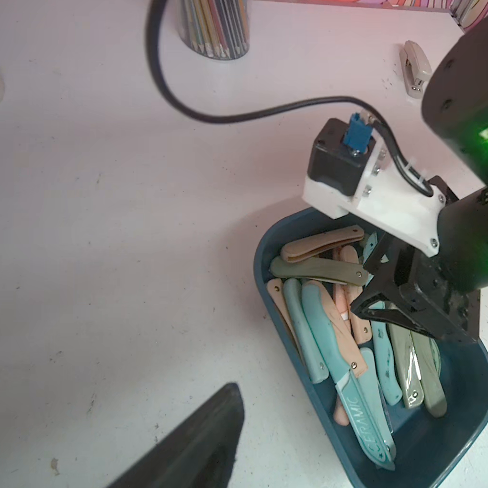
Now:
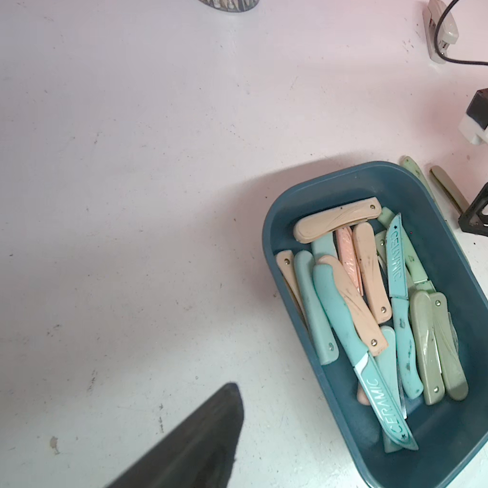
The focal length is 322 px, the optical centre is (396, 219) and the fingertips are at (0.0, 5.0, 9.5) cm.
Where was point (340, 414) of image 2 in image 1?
[330, 426]
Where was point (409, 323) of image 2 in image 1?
[389, 342]
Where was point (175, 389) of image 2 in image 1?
[170, 408]
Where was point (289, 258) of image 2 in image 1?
[278, 286]
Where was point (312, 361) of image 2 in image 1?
[303, 379]
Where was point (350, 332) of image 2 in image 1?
[334, 352]
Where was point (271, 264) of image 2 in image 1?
[261, 289]
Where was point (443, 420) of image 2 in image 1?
[424, 436]
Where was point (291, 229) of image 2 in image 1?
[280, 253]
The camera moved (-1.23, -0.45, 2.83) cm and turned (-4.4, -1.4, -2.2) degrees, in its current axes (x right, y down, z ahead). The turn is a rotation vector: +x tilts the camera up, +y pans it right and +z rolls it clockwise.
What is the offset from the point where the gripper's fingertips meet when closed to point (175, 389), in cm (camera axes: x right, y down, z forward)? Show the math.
Same point in image 1: (170, 408)
Lens distortion: small
With the camera's turn undone = (170, 408) rotated by (4.4, 1.4, 2.2) degrees = (184, 365)
Shift in y = 365 - 389 = -24 px
Pixels from centre = 365 - 219 = 146 px
Depth = (focal length * move down - pixels from centre * move ahead) / shift = (322 * (-0.45) - 146 * 2.83) / (-24) = (-144.9 - 413.18) / (-24) = -558.08 / (-24) = 23.3 cm
Right of the camera: about -16.1 cm
Down from the camera: about 11.5 cm
Offset = (right, down, depth) - fingertips = (-16.1, 11.5, 23.3) - (0.0, 5.0, 9.5) = (-16.1, 6.5, 13.8) cm
Between the fingers? no
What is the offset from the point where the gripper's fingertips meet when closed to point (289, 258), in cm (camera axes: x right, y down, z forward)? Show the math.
Same point in image 1: (278, 286)
Lens distortion: small
With the camera's turn undone = (278, 286) rotated by (4.4, 1.4, 2.2) degrees = (286, 256)
Shift in x = 286 - 289 = -3 px, too small to triangulate
Depth: about 29.1 cm
Right of the camera: about -9.8 cm
Down from the camera: about 3.3 cm
Offset = (right, down, depth) - fingertips = (-9.8, 3.3, 29.1) - (0.0, 5.0, 9.5) = (-9.8, -1.7, 19.6) cm
Between the fingers? no
